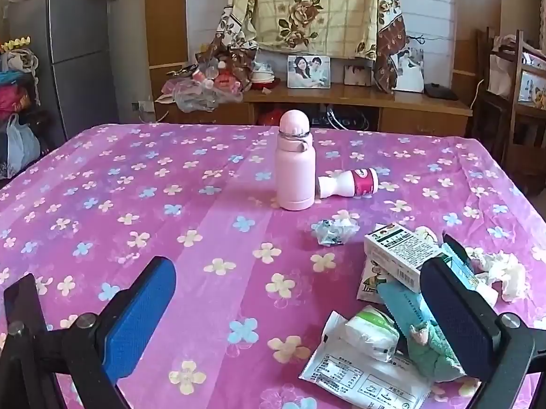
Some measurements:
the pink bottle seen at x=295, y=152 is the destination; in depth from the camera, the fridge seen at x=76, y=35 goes closer
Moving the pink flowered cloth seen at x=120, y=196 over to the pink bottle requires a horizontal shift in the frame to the right.
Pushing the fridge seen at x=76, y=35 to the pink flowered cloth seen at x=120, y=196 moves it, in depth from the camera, closer
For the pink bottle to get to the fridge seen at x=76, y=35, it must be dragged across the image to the left.
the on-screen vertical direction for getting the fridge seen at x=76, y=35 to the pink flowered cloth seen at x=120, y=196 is down
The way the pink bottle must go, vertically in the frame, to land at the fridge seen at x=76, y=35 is up.
